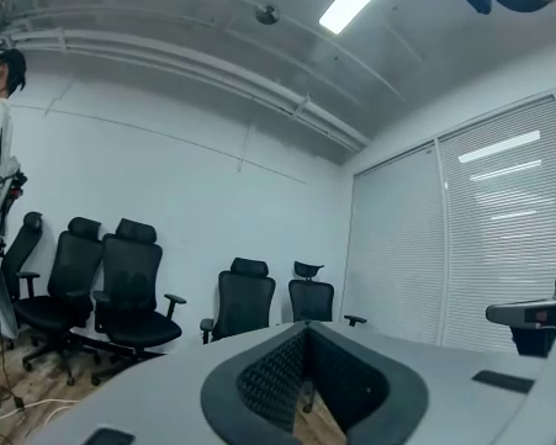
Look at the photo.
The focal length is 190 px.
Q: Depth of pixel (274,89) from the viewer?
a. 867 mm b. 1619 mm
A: b. 1619 mm
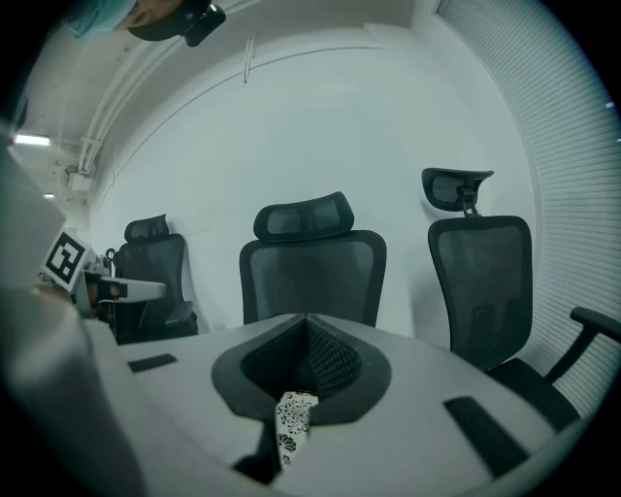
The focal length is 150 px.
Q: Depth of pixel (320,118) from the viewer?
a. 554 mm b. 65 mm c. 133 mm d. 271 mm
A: a. 554 mm
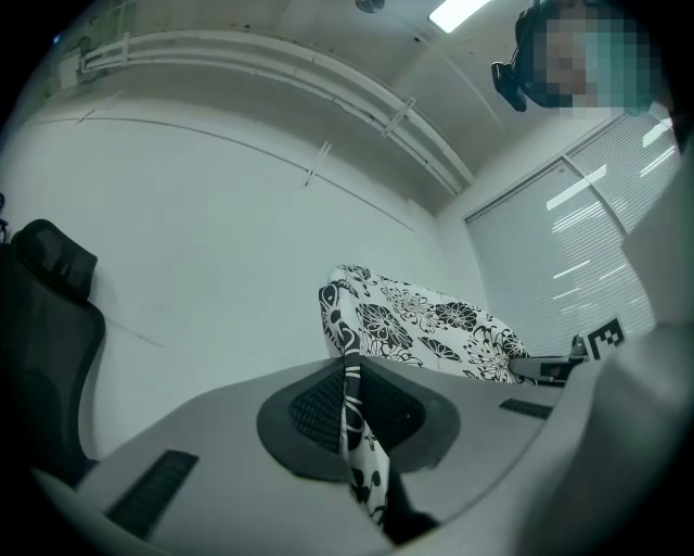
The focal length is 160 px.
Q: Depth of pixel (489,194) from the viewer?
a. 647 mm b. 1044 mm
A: a. 647 mm
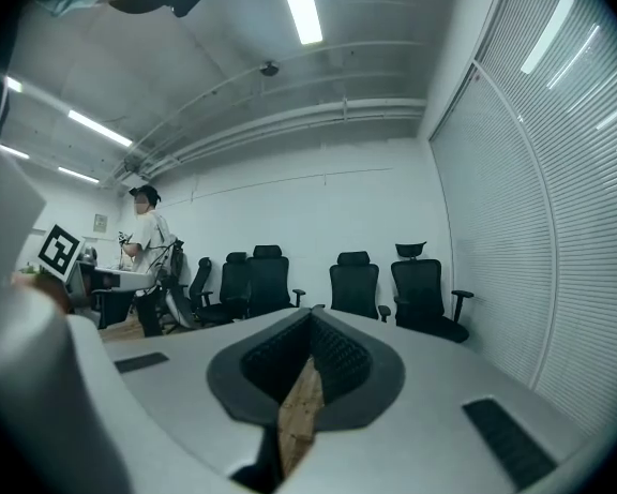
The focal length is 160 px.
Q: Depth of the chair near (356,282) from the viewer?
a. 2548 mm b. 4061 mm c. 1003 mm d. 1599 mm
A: d. 1599 mm
